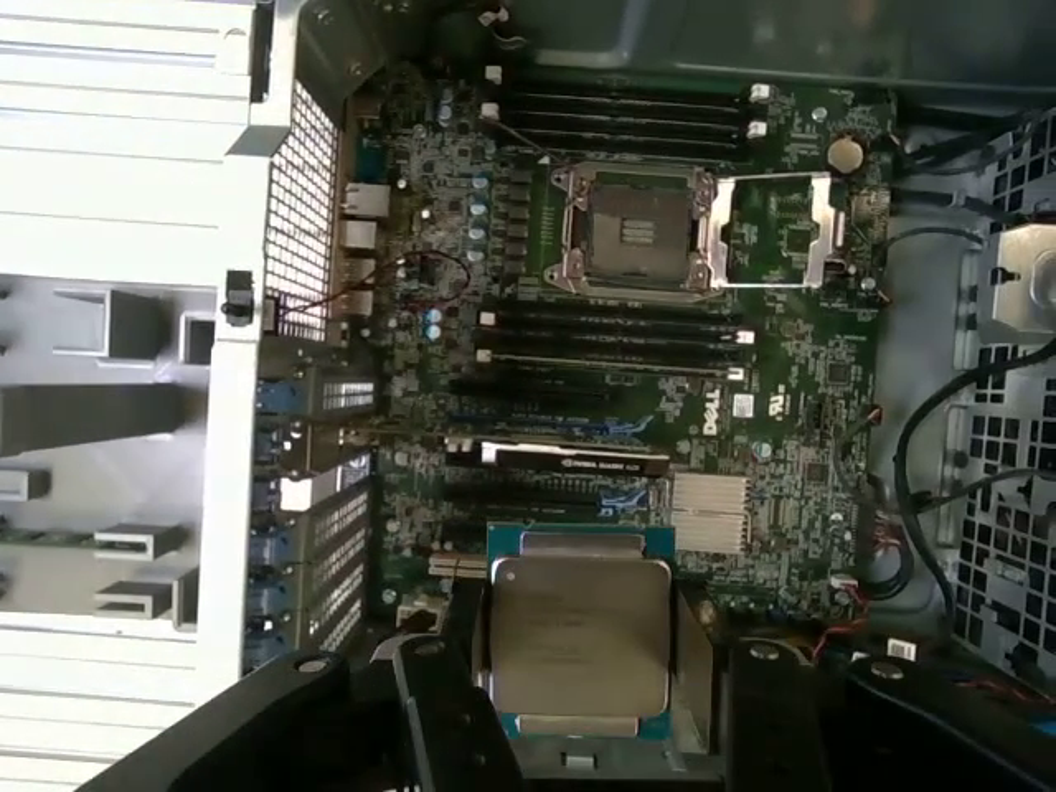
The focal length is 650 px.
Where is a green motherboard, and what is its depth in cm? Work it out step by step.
Location: (738, 383)
Edge pixels: (369, 339), (874, 358)
Size in pixels = √((874 − 369)² + (358 − 339)²) = 505 px
Actual size ≈ 29.0 cm
Distance from the camera = focal length × actual size / size in pixels = 650 × 29.0 / 505 = 37.3 cm
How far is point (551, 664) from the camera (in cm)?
15.7
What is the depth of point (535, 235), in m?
0.371
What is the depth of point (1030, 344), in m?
0.306
